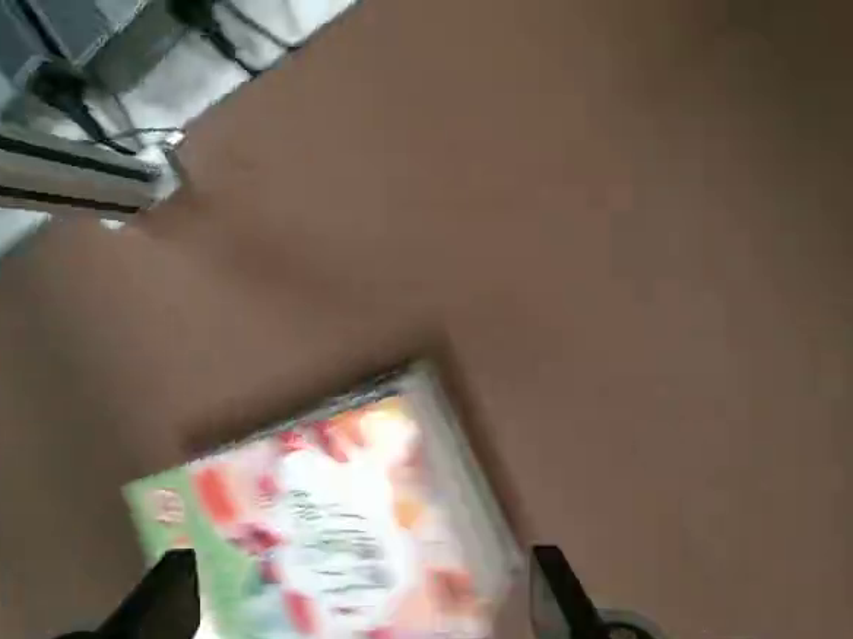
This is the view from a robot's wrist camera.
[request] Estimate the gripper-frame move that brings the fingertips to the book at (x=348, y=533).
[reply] left 1.2 inches, then down 4.0 inches, then forward 9.3 inches
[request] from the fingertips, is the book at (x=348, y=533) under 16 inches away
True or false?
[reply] true
